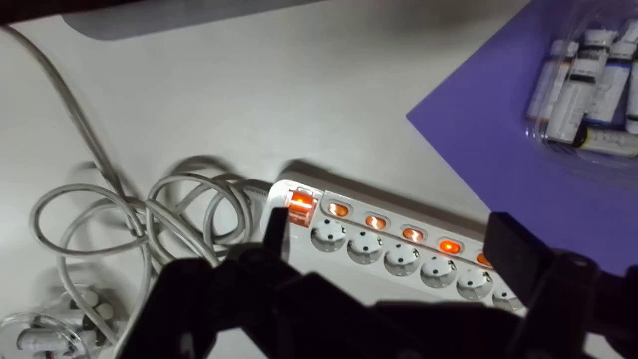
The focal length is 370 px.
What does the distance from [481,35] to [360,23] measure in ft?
0.399

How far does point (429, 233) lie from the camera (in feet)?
1.275

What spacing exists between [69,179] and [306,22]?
1.090 feet

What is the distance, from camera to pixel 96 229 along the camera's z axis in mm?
450

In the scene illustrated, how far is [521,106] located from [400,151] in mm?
131

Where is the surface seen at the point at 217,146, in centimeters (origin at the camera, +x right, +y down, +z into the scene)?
(-11.7, -3.9, 41.4)

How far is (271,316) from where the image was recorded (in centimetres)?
10.2

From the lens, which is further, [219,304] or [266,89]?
[266,89]

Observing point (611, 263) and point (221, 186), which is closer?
point (221, 186)

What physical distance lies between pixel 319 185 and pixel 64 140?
29.9 centimetres

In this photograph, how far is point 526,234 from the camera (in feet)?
0.445

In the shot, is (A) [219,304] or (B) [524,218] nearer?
(A) [219,304]

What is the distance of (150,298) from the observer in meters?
0.094

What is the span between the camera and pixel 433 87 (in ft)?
1.255

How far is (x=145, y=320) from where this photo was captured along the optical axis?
8.6cm

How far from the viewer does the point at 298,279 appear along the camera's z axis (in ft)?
0.316

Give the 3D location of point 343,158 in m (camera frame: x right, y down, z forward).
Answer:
(0.025, -0.025, 0.409)

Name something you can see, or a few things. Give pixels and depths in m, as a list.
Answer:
- strip (401,259): 0.410 m
